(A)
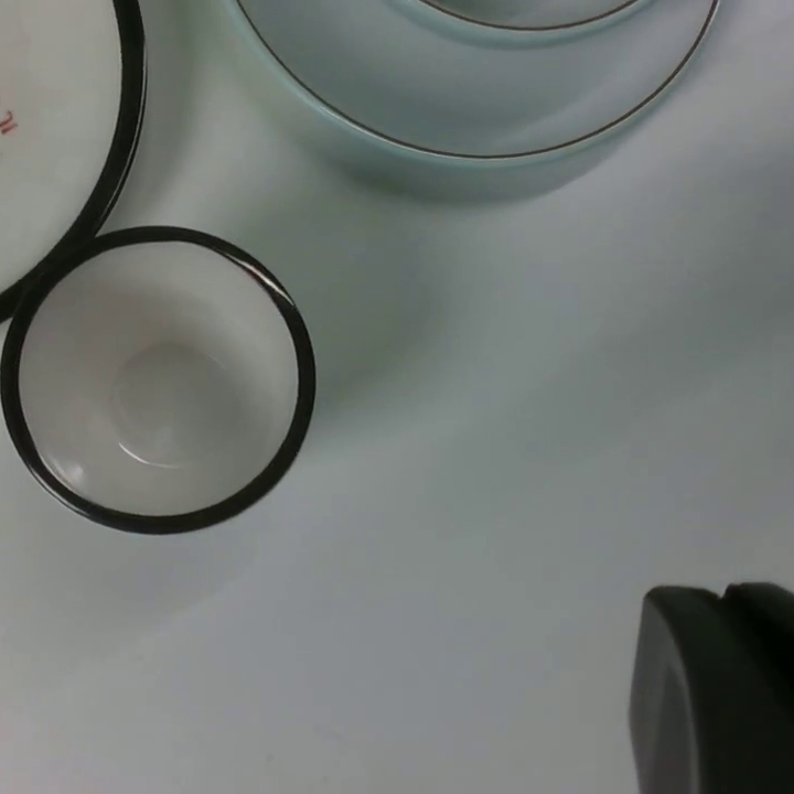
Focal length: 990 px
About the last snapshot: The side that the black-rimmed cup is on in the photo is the left.
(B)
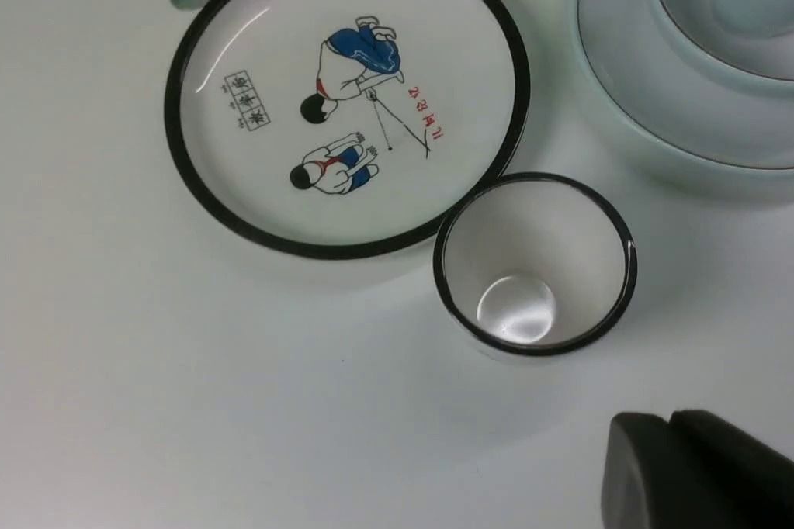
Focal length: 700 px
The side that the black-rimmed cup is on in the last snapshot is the right.
